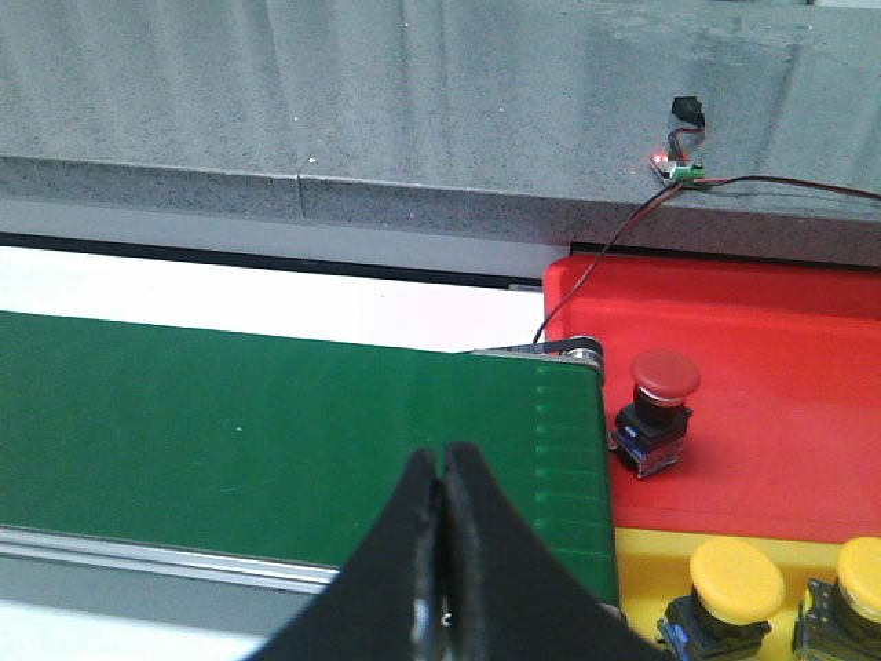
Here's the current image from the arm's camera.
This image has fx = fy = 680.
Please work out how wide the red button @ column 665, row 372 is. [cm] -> about 3.7 centimeters
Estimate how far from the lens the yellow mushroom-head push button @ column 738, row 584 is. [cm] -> about 28.3 centimeters
